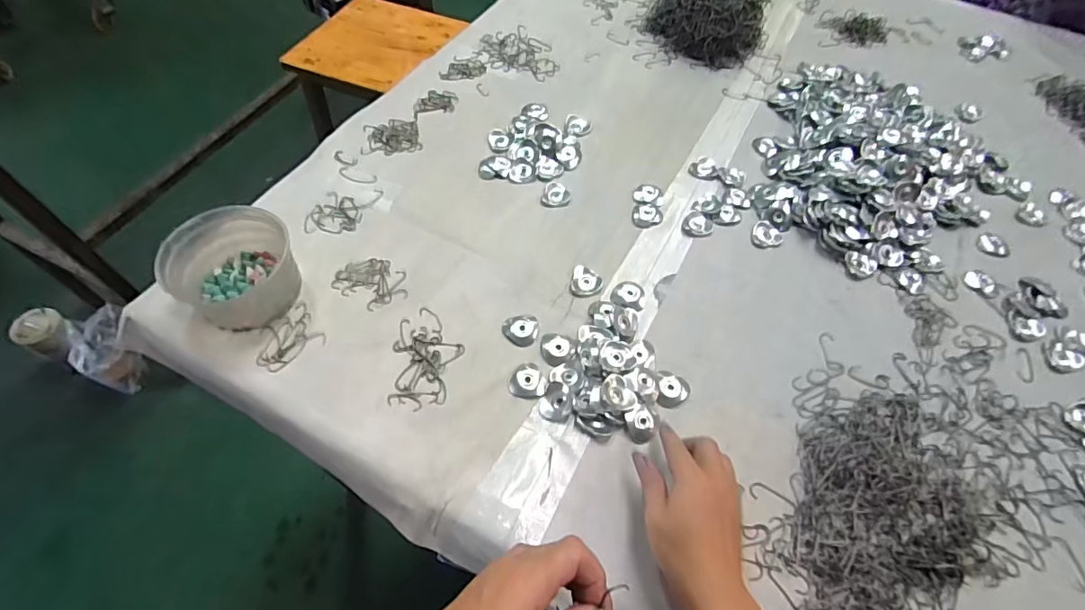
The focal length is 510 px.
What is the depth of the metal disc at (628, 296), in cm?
55.4
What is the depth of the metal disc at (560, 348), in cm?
51.4
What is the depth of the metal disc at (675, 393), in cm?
49.6
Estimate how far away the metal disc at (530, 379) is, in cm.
49.5
